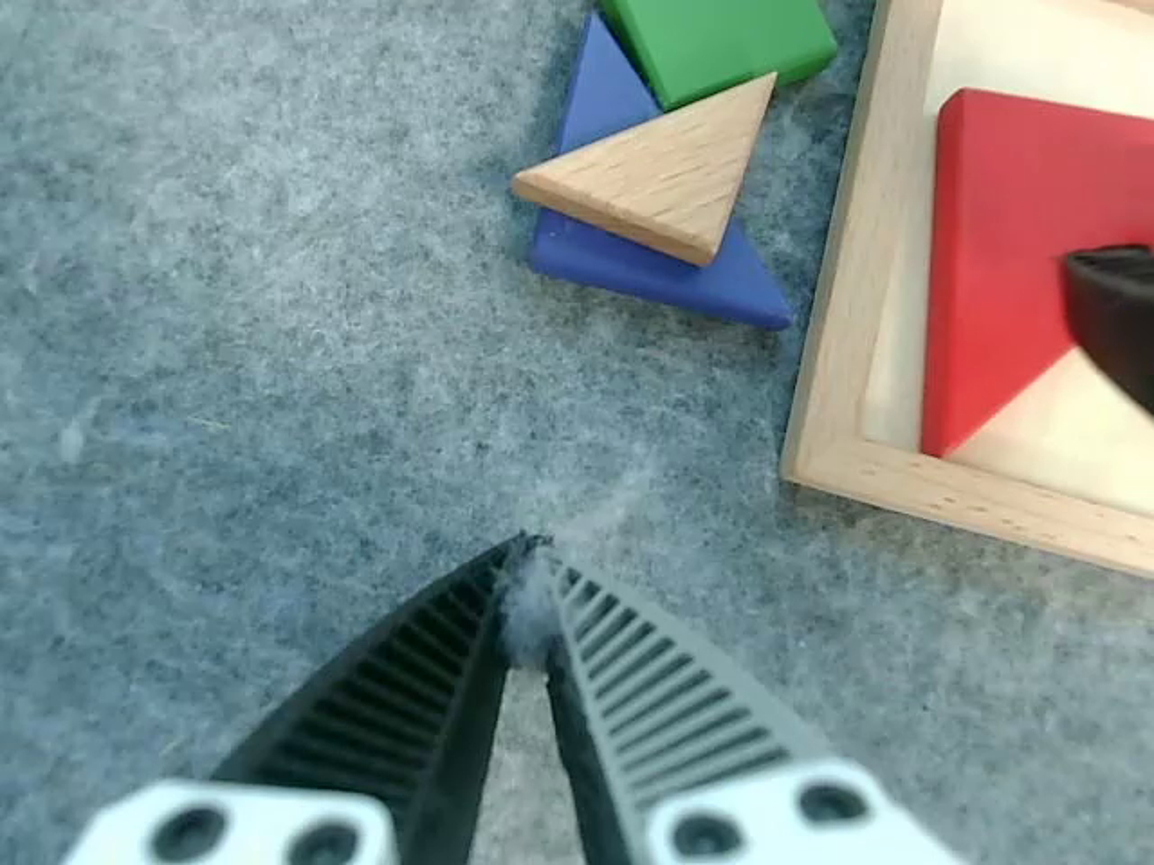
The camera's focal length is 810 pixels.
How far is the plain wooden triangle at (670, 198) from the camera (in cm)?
13.0
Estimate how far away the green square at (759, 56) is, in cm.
14.8
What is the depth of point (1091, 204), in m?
0.146
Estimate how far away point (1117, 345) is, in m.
0.116
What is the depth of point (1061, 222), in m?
0.146
